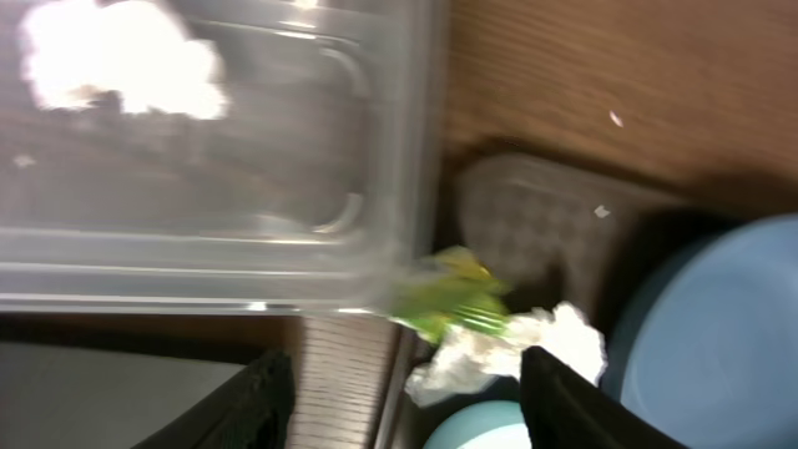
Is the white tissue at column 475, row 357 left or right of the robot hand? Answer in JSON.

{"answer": "right"}

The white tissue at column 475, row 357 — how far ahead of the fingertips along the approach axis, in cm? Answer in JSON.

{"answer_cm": 10.2}

